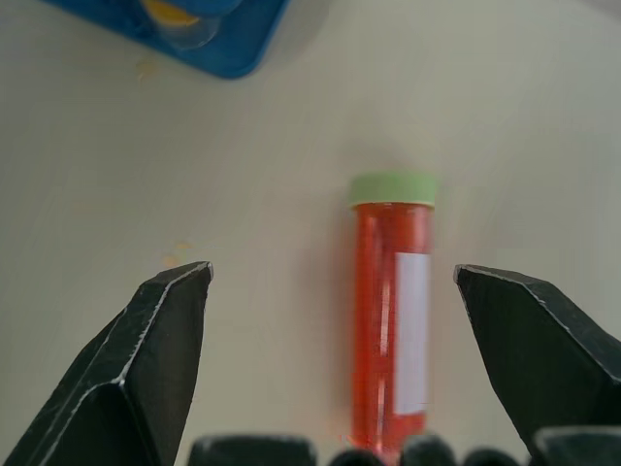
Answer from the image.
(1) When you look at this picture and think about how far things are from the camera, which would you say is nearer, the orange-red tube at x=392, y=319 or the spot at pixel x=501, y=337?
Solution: the spot at pixel x=501, y=337
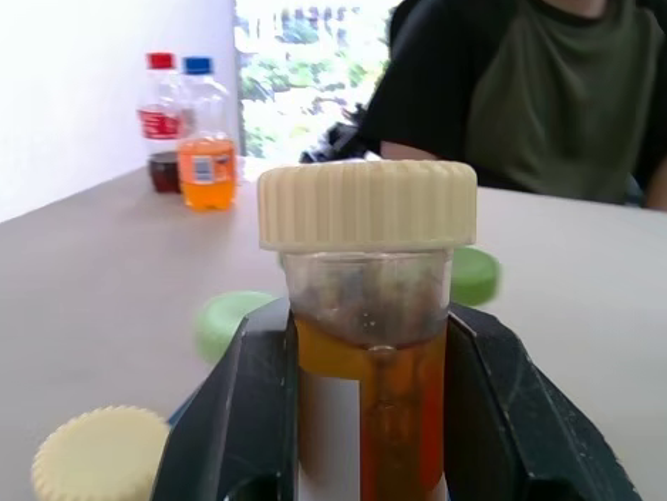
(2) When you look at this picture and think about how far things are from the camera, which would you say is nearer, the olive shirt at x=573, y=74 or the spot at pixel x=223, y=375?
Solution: the spot at pixel x=223, y=375
